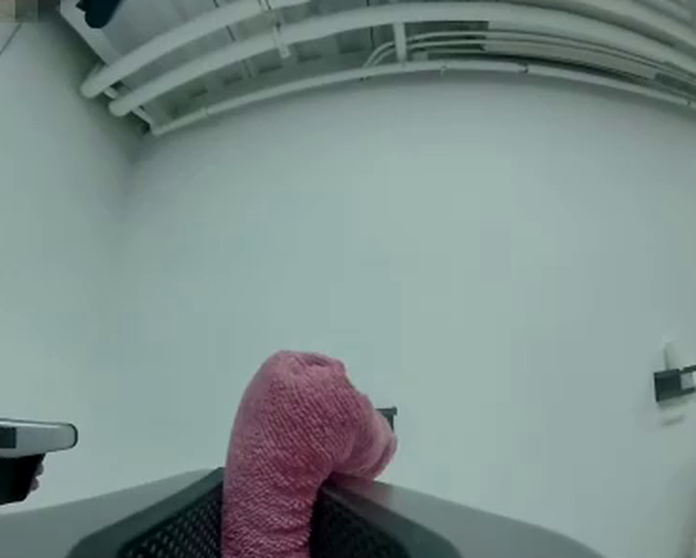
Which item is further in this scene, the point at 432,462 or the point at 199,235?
the point at 199,235

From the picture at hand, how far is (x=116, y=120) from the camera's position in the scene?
115.6 cm

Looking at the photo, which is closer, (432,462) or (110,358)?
(432,462)

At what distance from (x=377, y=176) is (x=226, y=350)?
0.815 meters

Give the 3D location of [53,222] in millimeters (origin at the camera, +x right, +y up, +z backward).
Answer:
(-1087, 288, -742)

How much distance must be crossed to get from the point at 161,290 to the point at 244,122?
35.49 inches

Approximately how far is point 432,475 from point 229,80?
2057 mm

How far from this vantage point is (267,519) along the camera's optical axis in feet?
0.222

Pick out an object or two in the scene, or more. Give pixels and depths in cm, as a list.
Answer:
- cloth (292, 505): 7.2 cm

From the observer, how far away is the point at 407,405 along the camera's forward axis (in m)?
0.760

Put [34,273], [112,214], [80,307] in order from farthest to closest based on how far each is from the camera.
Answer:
[112,214]
[80,307]
[34,273]

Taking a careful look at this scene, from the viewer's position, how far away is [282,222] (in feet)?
3.364

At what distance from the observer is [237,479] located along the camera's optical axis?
0.073m

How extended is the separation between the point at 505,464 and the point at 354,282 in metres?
0.690

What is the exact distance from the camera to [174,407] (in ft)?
2.558

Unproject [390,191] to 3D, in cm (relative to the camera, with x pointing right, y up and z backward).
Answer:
(15.3, 30.4, -103.7)

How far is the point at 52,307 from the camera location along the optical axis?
0.679 meters

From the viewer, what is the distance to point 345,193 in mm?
1049
